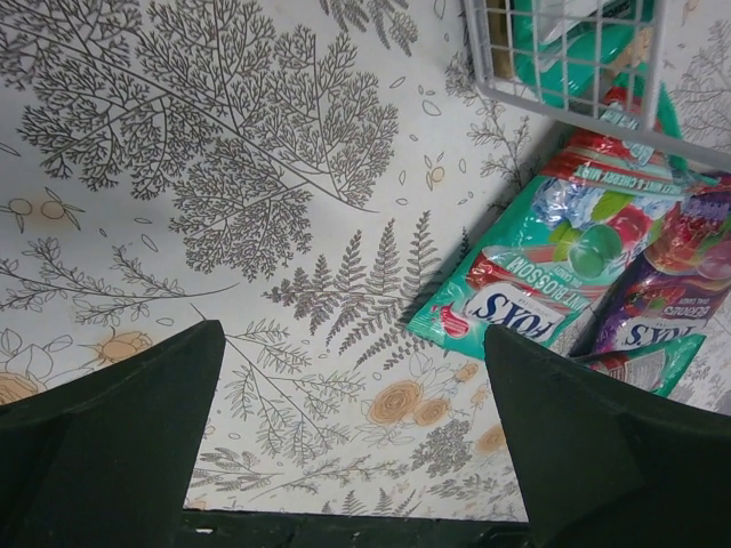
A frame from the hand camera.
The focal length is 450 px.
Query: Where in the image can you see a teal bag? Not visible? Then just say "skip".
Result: x=538, y=274
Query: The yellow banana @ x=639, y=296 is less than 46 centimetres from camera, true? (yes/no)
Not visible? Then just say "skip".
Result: skip
